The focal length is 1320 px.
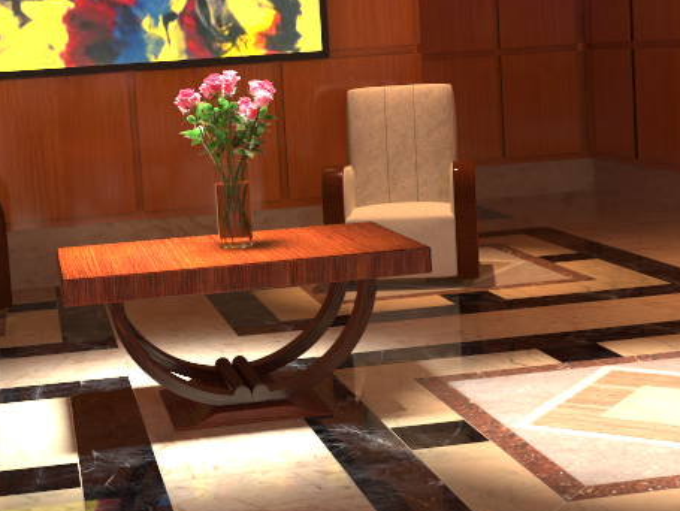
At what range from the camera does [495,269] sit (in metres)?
6.87

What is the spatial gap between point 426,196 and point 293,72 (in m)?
1.06

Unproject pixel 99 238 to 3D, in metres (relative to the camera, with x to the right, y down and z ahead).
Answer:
(-1.30, -0.09, 7.08)

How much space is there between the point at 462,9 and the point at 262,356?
5046 mm

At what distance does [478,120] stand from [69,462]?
20.6ft

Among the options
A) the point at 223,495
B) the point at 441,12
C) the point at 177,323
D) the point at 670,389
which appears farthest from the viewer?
the point at 441,12

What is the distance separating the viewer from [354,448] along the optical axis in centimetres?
397

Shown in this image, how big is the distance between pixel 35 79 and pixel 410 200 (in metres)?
2.06

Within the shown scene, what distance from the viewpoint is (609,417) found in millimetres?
4176

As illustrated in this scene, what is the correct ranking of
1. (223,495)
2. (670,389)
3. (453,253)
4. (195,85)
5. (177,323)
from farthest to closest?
(195,85) → (453,253) → (177,323) → (670,389) → (223,495)

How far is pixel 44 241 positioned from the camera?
7.01m

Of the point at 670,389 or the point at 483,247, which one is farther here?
the point at 483,247

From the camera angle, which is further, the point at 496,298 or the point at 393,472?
the point at 496,298

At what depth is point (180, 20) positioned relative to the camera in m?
6.92

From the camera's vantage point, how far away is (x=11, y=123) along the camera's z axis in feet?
22.5

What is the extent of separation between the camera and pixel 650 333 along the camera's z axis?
17.3 feet

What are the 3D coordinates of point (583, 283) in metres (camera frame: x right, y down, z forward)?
(1.15, 0.13, 6.38)

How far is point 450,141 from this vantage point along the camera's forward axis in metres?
6.78

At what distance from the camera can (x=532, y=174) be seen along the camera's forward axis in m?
9.95

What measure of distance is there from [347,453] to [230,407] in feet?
1.78

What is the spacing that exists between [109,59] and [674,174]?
13.0 feet

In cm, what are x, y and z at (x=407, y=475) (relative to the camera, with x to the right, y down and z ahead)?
(18, 60, 371)
